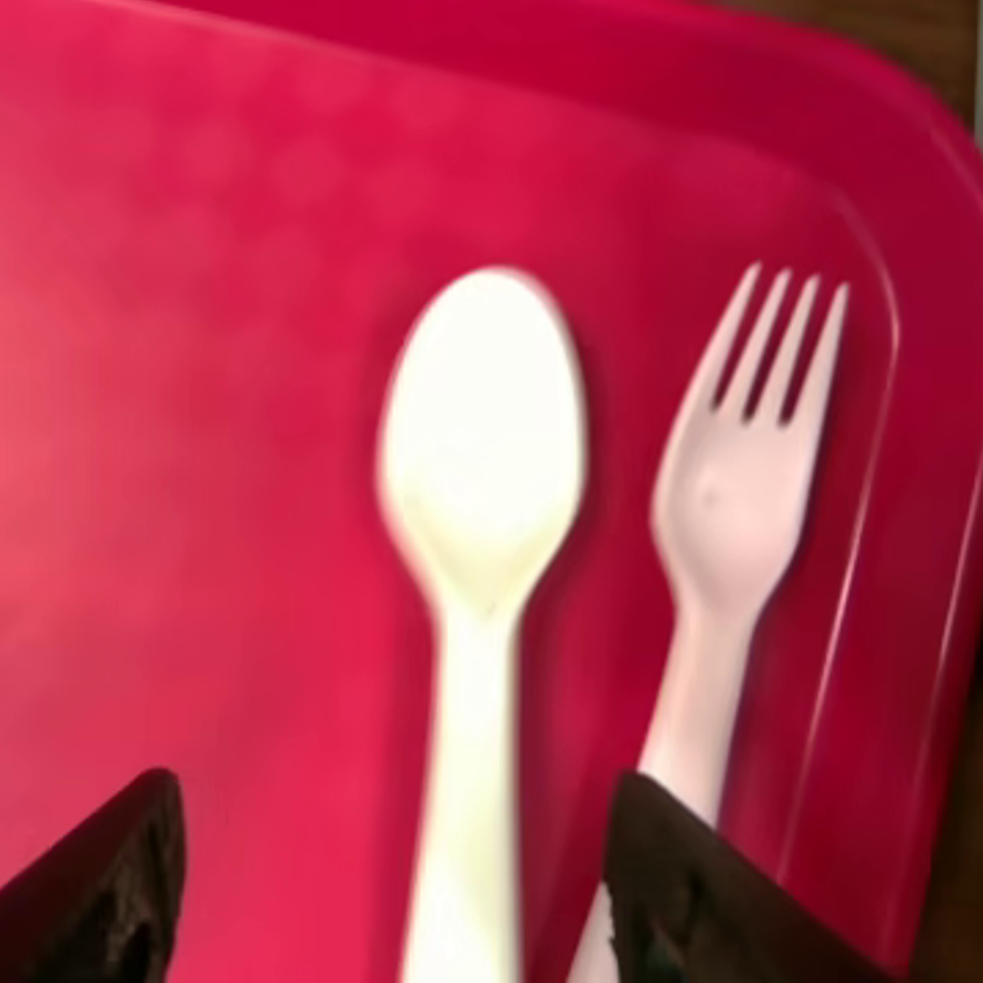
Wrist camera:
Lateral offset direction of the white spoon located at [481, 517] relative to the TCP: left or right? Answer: right
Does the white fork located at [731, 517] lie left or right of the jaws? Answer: right
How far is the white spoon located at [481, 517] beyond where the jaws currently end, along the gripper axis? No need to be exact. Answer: approx. 6 cm
